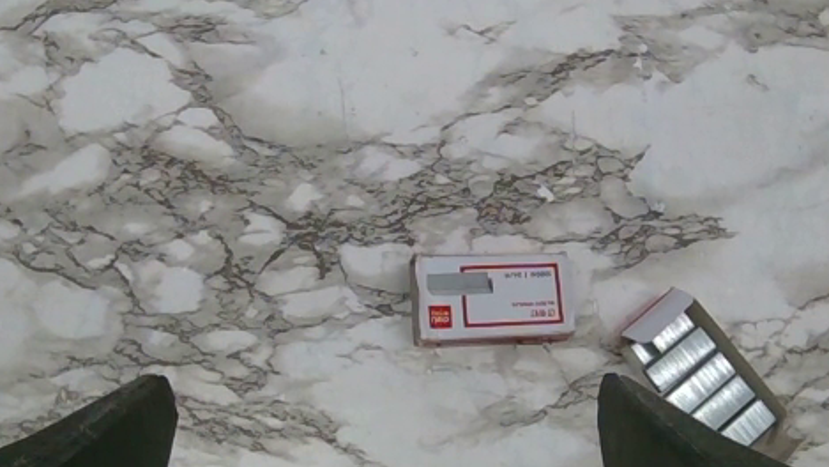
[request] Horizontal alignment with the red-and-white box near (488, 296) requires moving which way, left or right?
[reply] Right
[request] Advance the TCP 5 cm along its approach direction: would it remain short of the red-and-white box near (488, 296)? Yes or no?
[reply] Yes
